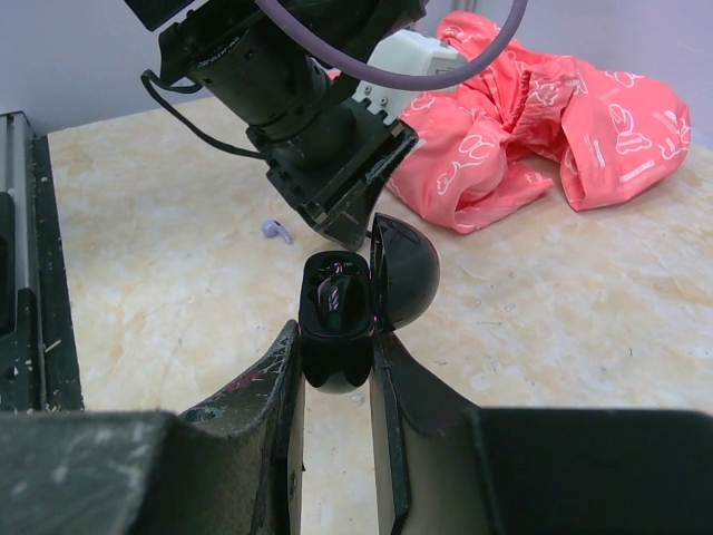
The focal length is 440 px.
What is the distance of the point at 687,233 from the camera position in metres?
0.416

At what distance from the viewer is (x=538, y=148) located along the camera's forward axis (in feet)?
1.598

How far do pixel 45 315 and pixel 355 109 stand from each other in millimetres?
298

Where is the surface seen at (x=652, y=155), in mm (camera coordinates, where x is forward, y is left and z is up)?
(432, -296, 116)

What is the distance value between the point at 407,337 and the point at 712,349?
229 millimetres

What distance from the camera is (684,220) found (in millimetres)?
431

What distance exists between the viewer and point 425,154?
418 millimetres

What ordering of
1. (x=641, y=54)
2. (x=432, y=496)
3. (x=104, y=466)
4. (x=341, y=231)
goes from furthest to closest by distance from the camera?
(x=641, y=54) > (x=341, y=231) > (x=432, y=496) > (x=104, y=466)

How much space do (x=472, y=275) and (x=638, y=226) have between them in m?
0.188

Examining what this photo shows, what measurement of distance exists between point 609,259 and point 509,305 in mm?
119

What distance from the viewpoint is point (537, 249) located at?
400 mm

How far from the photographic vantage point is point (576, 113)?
0.426 m

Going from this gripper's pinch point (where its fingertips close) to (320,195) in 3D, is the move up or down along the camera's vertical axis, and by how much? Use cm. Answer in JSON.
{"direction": "up", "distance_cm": 7.1}

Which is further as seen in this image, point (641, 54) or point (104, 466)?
point (641, 54)

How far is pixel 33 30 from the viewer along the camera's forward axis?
0.537 meters

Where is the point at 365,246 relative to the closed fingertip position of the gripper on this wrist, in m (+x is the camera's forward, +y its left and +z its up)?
(0.253, -0.012, 0.042)

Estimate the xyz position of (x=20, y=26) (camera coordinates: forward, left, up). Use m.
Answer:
(0.529, 0.410, 0.299)

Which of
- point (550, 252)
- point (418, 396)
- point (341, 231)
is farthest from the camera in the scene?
point (550, 252)

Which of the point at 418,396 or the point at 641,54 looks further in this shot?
the point at 641,54

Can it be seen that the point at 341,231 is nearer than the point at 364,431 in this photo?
No

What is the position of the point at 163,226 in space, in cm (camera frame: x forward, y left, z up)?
(42.1, 18.7, 4.3)

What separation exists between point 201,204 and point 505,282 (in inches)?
11.99

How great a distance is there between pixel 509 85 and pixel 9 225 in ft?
1.726

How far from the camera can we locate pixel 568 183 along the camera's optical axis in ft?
1.453

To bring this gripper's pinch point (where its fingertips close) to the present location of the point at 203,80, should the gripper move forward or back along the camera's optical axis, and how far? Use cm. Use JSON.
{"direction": "forward", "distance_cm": 7.5}

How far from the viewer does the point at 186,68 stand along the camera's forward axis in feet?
0.724

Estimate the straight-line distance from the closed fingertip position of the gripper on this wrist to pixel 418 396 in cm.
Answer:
6.7
